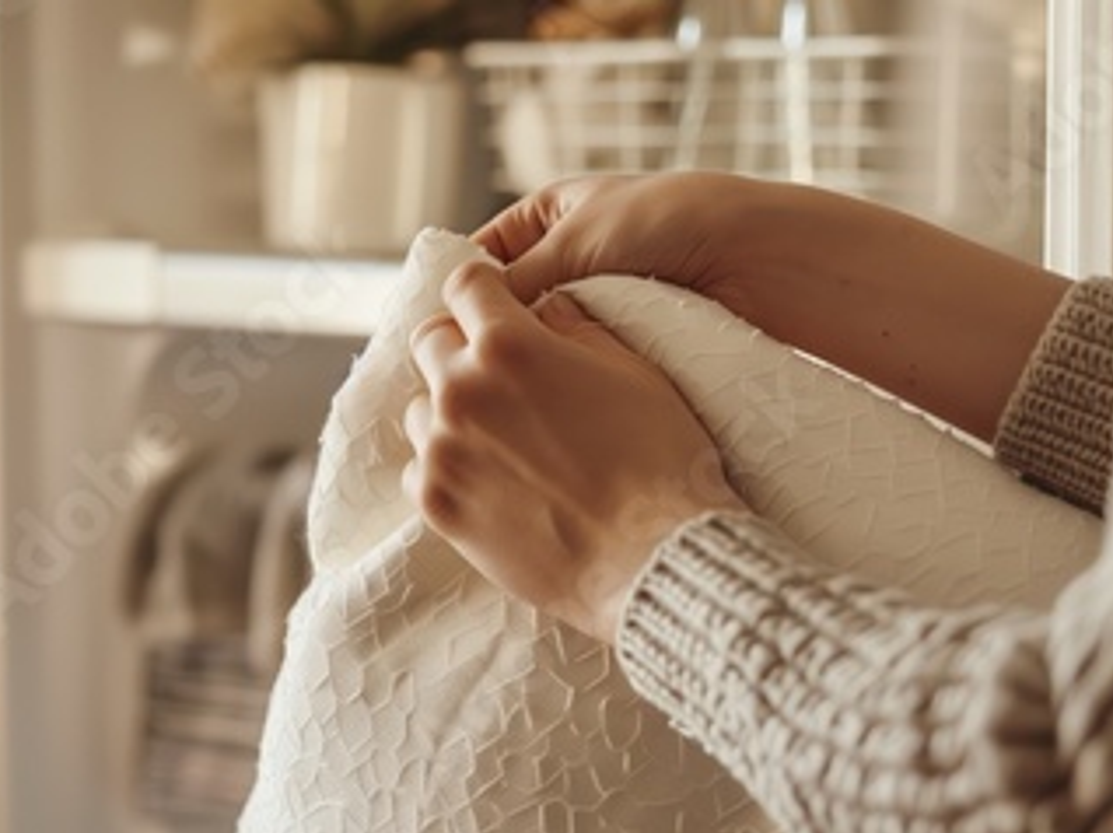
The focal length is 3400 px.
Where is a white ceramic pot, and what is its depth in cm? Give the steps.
Pixel: (362, 155)
Edge pixels: (264, 190), (467, 120)
Size in pixels = √((467 - 264)² + (190 - 120)²) = 215 px
Physical size ≈ 14.9 cm
Depth = focal length · physical size / size in pixels = 3400 · 14.9 / 215 = 235.6 cm
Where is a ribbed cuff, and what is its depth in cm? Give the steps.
Pixel: (1072, 397)
Edge pixels: (1048, 488), (1100, 278)
Size in pixels = √((1100 - 1048)² + (488 - 278)²) = 216 px
Physical size ≈ 8.2 cm
Depth = focal length · physical size / size in pixels = 3400 · 8.2 / 216 = 129.1 cm
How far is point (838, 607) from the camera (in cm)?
103.9
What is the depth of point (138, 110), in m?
2.362
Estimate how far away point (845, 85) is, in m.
2.127
